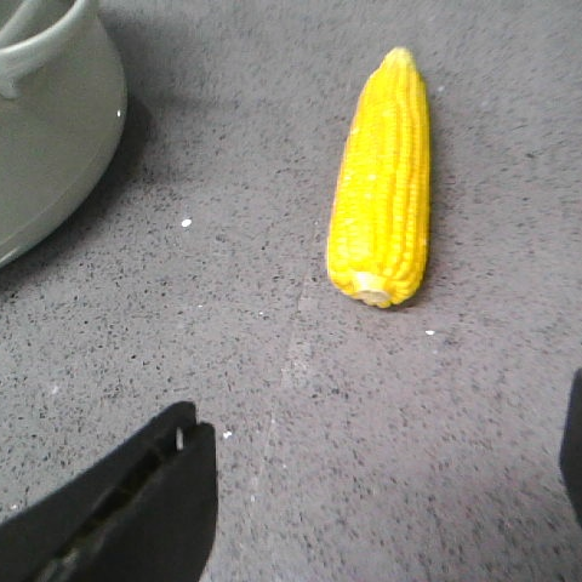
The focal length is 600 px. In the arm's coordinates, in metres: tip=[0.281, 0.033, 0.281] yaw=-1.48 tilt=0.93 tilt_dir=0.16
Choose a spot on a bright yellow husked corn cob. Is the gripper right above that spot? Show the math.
Bright yellow husked corn cob: at (378, 229)
Going straight down, the gripper lands at: (423, 560)
Gap right in the image ~ -0.013 m
Gap up in the image ~ 0.142 m
Image right, in the arm's axes = (cos(yaw), sin(yaw)) = (cos(-1.48), sin(-1.48)) = (0.091, -0.996)
Image up, in the arm's axes = (-sin(yaw), cos(yaw)) = (0.996, 0.091)
Move = gap right * image right + gap up * image up = -0.013 * (0.091, -0.996) + 0.142 * (0.996, 0.091) = (0.140, 0.026) m
Goal = tip + move = (0.281, 0.033) + (0.140, 0.026) = (0.421, 0.059) m
Length of the move = sqrt(0.140**2 + 0.026**2) = 0.142 m
Lined up (within 0.02 m)? 0.142 >= 0.02, so no
